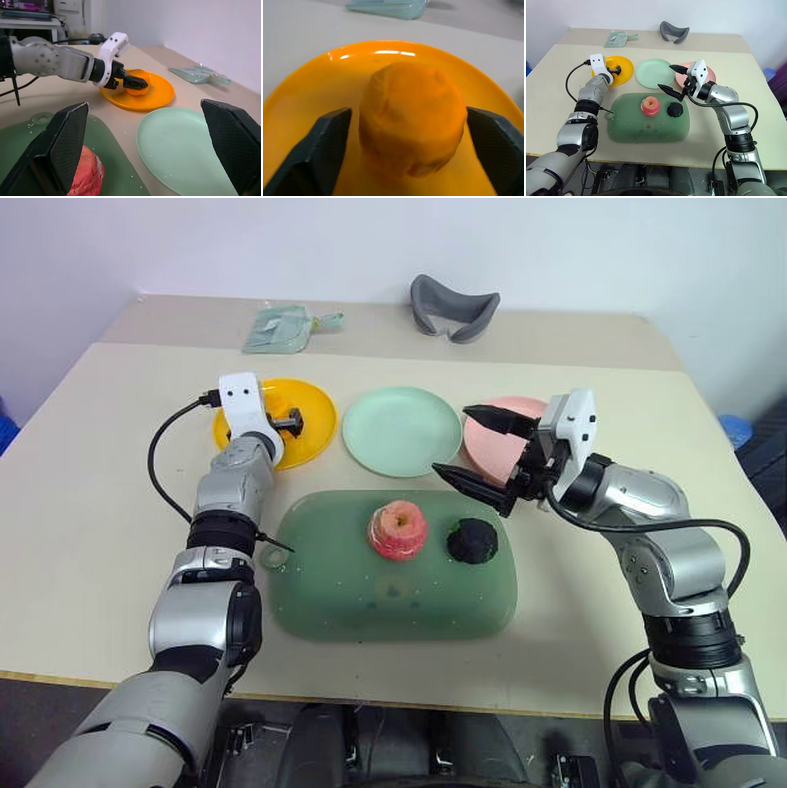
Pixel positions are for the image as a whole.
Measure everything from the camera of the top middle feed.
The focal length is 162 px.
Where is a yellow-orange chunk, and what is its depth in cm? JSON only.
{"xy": [411, 122], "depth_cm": 6.8}
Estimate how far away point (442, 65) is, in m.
0.181
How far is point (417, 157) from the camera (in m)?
0.069
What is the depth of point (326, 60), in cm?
15.9
